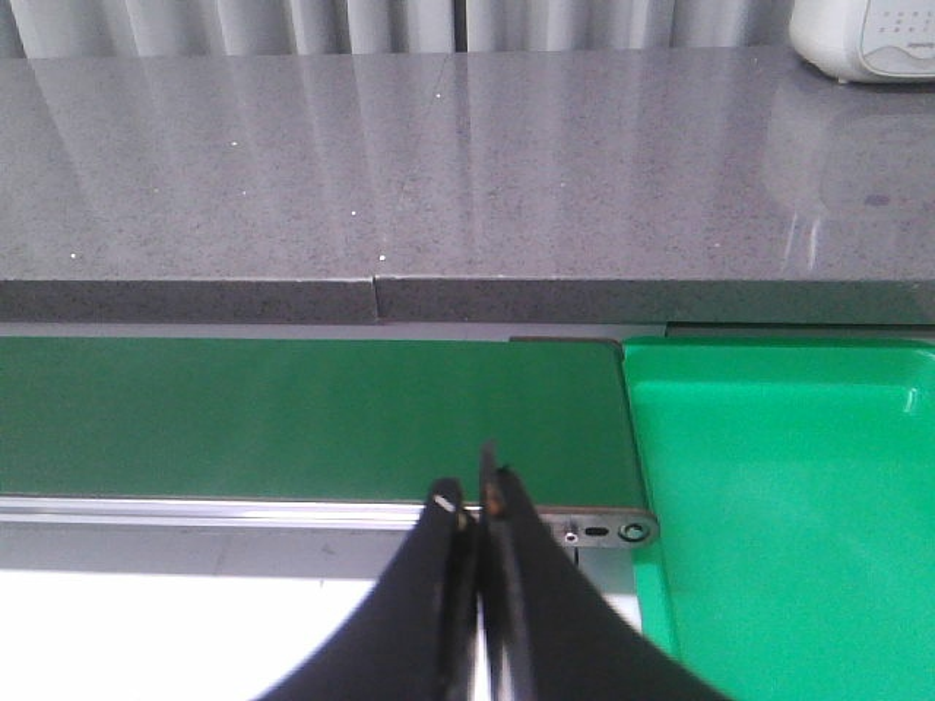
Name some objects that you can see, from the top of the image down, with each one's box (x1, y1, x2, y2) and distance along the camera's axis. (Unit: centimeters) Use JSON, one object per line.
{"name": "white appliance", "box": [789, 0, 935, 82], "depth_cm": 82.0}
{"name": "bright green panel", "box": [625, 339, 935, 701], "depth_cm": 48.4}
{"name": "bright green panel", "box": [0, 339, 641, 505], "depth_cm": 45.1}

